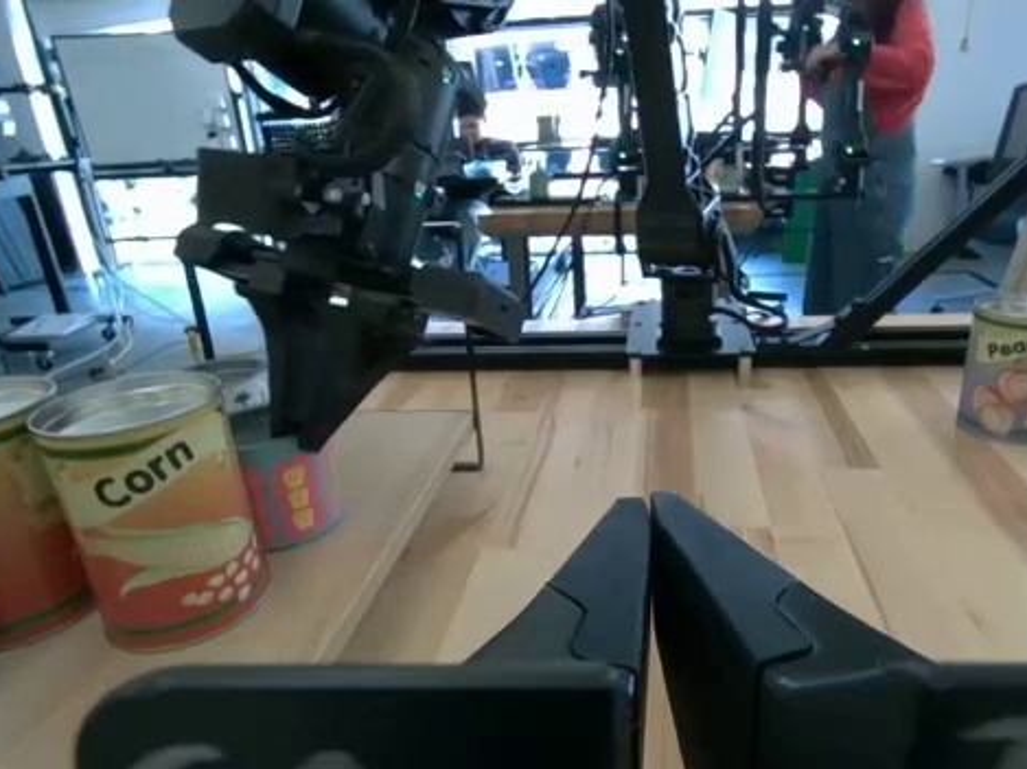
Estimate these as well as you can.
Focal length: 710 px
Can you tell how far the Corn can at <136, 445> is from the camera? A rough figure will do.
0.26 m from the camera.

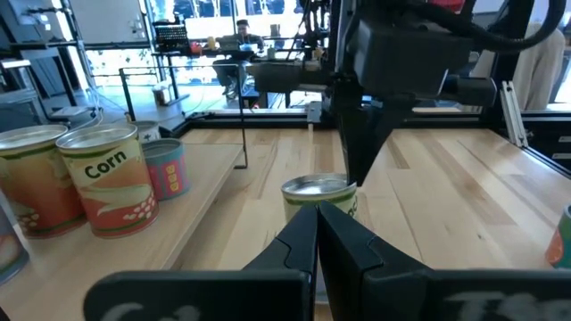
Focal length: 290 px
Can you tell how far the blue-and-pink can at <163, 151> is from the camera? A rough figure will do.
0.36 m from the camera.

